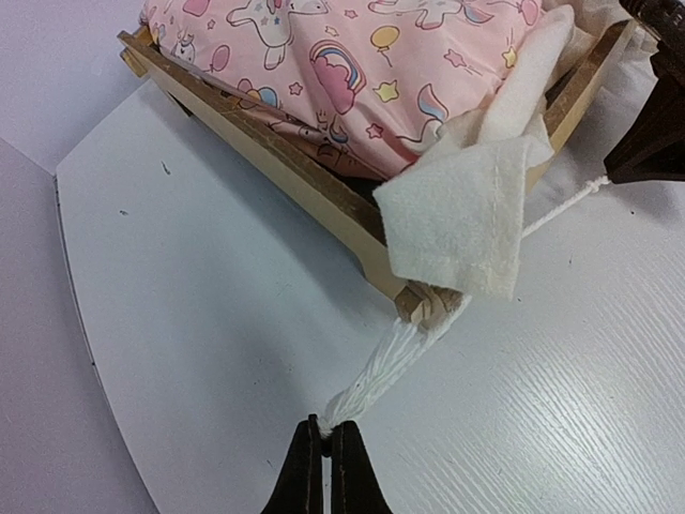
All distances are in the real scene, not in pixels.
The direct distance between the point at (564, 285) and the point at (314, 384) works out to 17.8 centimetres.
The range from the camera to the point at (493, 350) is 20.6 centimetres.
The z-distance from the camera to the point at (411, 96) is 12.7 centimetres.
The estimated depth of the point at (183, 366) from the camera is 25.5 centimetres.
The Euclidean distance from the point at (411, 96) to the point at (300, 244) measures 15.9 centimetres.
